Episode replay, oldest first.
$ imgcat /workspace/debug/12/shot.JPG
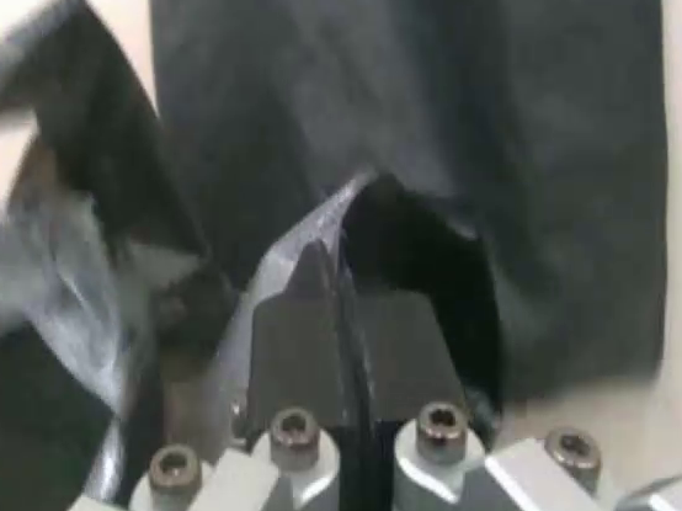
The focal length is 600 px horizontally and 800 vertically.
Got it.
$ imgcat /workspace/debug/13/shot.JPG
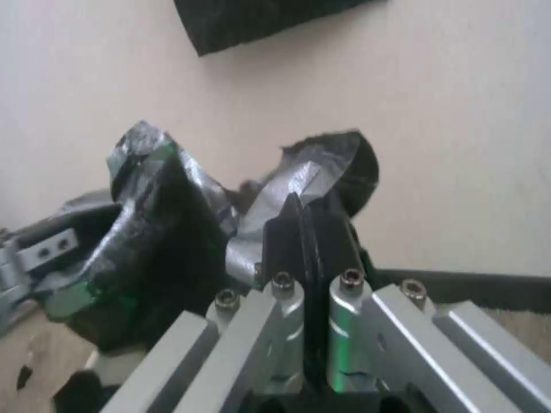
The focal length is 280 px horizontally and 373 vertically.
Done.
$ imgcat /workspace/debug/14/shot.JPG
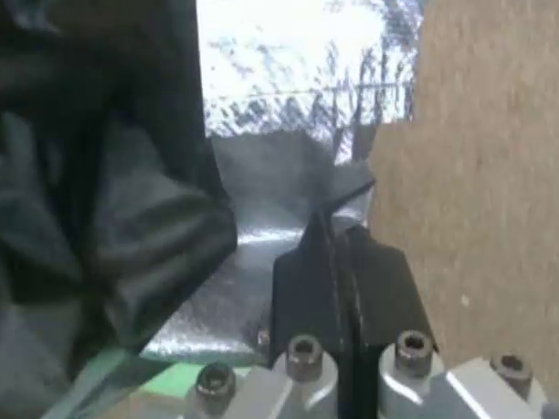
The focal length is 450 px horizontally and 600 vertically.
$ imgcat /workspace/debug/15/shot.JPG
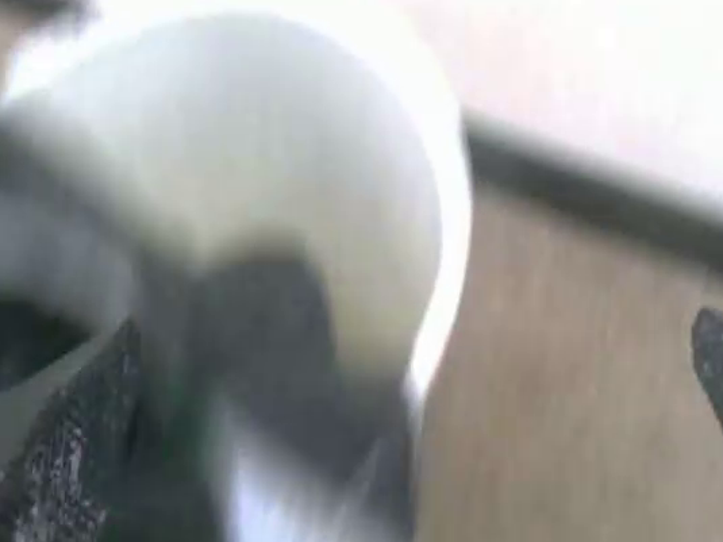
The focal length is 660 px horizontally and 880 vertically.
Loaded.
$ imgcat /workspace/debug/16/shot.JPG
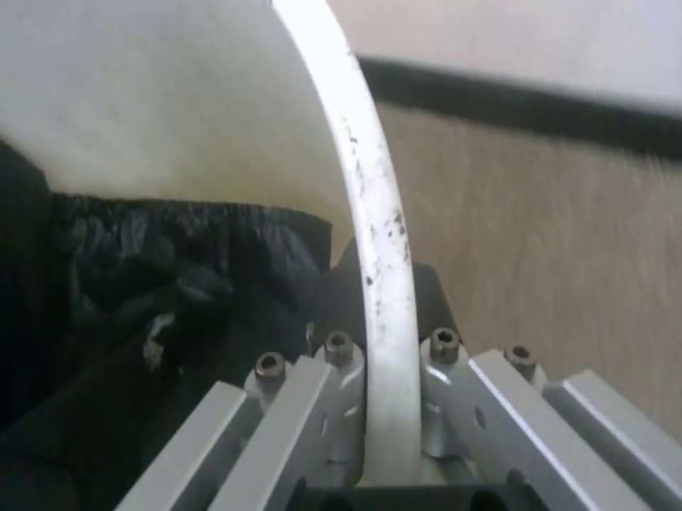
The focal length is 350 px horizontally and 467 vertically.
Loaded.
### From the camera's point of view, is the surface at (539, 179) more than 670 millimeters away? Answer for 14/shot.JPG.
no

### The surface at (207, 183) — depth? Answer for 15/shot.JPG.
435 millimeters

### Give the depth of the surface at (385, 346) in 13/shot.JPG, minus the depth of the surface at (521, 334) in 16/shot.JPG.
-267 millimeters

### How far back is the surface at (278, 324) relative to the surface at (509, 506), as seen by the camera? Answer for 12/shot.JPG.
43 millimeters

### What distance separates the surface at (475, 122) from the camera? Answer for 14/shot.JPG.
425 millimeters

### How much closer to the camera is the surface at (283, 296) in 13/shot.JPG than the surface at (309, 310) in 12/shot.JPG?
31 millimeters

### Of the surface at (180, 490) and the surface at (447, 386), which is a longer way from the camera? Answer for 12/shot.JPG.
the surface at (447, 386)

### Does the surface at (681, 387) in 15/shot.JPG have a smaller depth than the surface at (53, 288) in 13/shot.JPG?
no

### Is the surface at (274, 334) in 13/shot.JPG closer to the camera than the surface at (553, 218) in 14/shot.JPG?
yes

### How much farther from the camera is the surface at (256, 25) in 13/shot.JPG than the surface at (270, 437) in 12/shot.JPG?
285 millimeters

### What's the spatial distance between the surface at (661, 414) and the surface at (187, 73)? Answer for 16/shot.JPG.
419 millimeters

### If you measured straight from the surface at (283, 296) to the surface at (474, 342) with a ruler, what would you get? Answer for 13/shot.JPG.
51 millimeters

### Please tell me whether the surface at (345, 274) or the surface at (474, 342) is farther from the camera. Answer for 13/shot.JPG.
the surface at (345, 274)

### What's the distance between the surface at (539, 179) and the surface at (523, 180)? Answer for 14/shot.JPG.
13 millimeters

